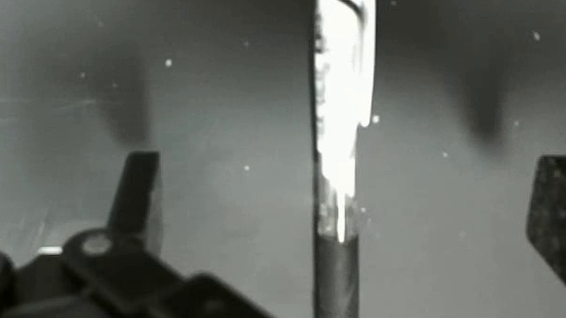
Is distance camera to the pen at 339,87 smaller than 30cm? yes
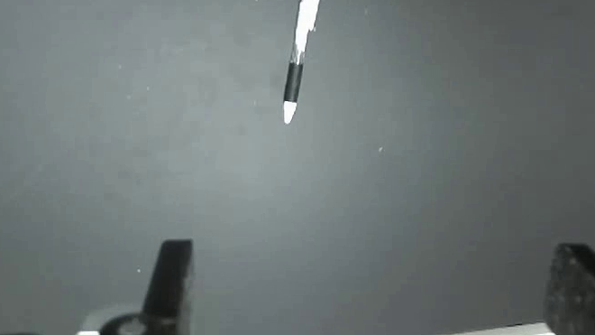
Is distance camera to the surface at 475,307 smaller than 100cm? yes
